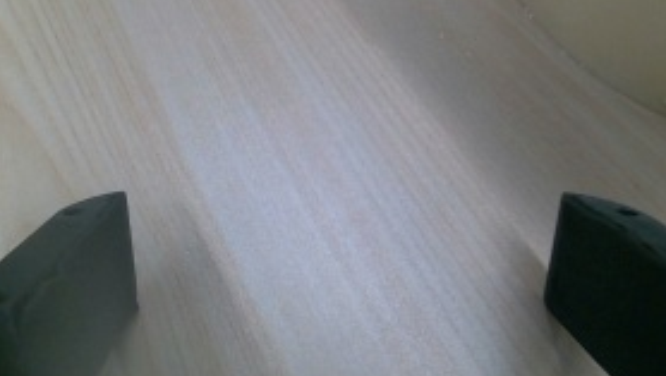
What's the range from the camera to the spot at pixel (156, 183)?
11.2 centimetres.
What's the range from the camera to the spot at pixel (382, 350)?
9.8 centimetres.
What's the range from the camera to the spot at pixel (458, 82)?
13.1 centimetres.
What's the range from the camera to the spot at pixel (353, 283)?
10.4 centimetres.
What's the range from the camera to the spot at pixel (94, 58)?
12.9 centimetres.
